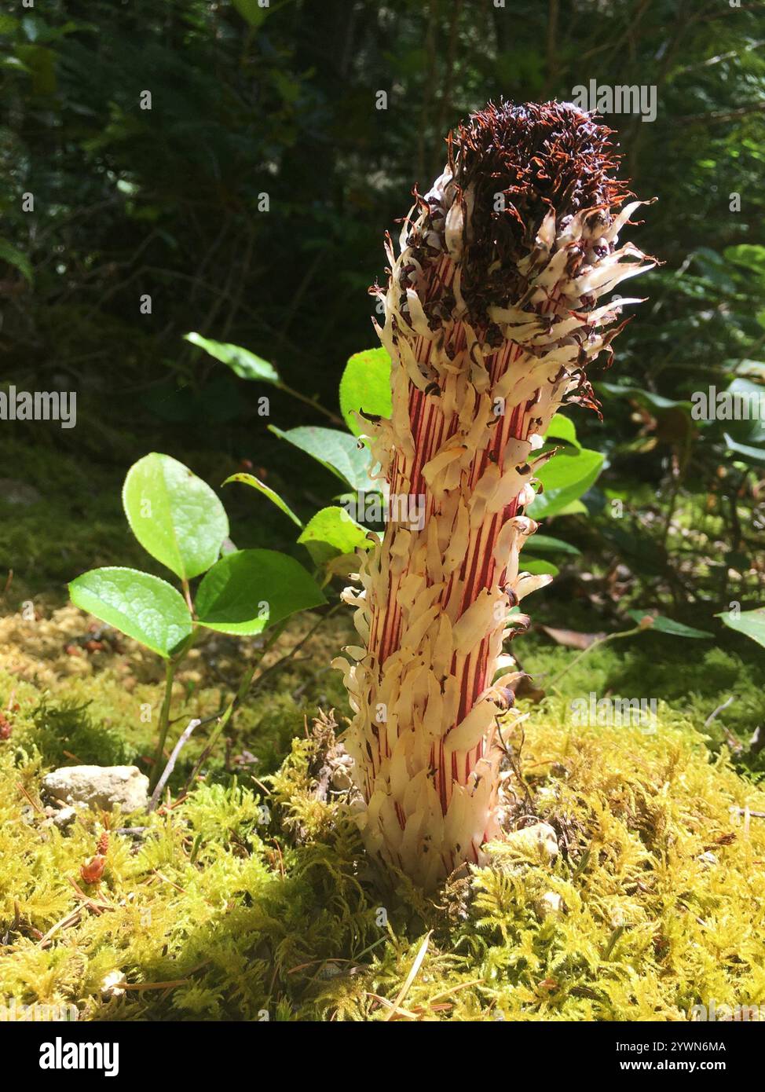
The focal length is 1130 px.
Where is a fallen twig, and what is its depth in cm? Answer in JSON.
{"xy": [171, 764], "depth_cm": 43.6}
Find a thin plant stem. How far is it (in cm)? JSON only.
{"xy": [162, 721], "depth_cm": 44.2}
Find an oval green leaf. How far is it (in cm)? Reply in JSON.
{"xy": [254, 592], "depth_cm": 42.6}
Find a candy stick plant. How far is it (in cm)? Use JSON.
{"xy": [474, 458], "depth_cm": 35.2}
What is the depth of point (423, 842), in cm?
38.6
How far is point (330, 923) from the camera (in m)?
0.381
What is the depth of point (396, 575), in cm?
37.0
